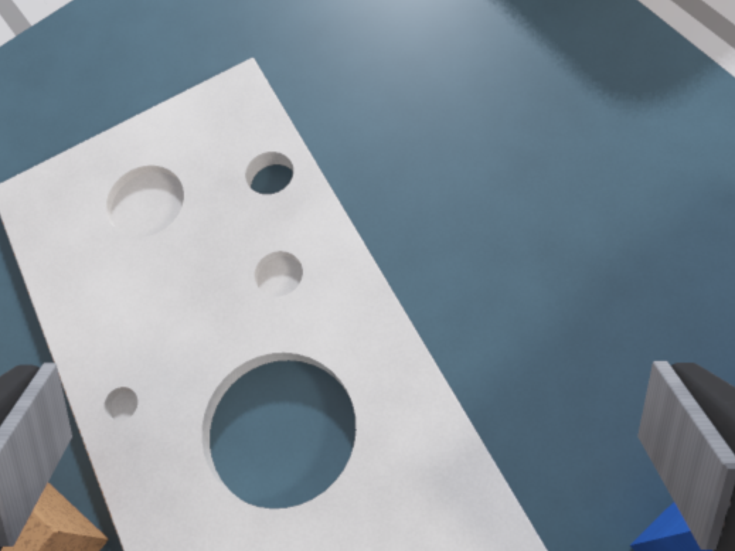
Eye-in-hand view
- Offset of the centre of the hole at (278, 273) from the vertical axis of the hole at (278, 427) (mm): 50 mm
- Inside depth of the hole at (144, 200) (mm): 5 mm
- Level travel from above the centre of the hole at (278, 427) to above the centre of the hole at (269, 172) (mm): 88 mm
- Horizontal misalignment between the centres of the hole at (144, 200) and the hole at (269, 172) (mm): 44 mm
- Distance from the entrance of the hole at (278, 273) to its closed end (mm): 5 mm
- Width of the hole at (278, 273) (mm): 16 mm
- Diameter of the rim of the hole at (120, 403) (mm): 11 mm
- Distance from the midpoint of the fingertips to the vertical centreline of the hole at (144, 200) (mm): 125 mm
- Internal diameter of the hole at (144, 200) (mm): 28 mm
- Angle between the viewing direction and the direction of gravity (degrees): 23 deg
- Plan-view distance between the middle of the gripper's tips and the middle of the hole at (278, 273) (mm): 73 mm
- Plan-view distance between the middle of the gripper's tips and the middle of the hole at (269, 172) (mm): 109 mm
